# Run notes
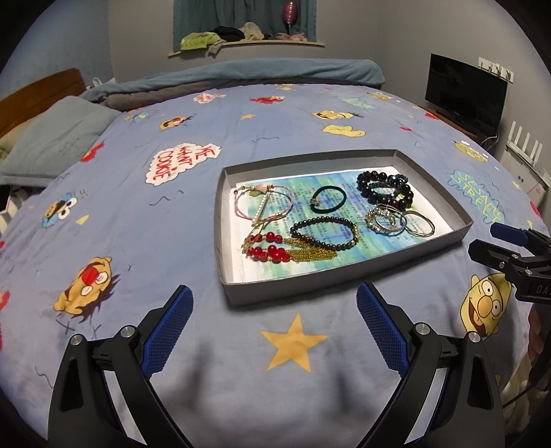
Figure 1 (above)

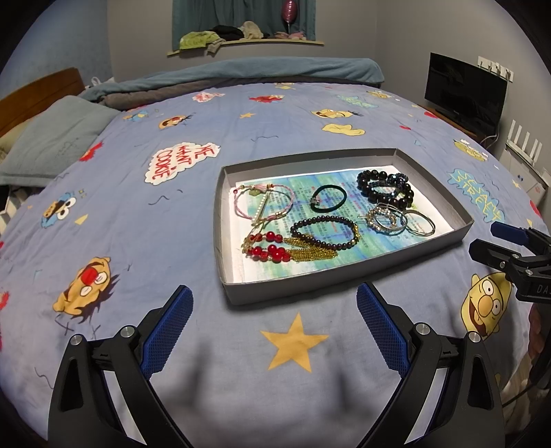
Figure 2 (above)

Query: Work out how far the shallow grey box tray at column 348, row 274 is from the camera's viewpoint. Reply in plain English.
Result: Maybe 6.6 inches.
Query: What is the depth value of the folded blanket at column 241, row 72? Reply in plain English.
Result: 35.3 inches from the camera.
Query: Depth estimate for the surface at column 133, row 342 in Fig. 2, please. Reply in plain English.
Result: Depth: 2.4 inches.
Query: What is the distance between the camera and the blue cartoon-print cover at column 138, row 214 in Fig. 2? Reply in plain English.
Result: Roughly 10.5 inches from the viewpoint.
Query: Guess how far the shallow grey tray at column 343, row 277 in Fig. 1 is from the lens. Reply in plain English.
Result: Its depth is about 6.8 inches.
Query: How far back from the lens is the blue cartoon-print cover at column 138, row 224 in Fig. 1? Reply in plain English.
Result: 10.0 inches from the camera.
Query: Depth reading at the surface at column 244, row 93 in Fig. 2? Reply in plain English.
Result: About 29.9 inches.
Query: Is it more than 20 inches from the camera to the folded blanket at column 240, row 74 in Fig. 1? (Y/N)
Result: Y
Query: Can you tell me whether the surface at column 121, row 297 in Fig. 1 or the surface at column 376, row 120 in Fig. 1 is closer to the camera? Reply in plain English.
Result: Closer: the surface at column 121, row 297 in Fig. 1
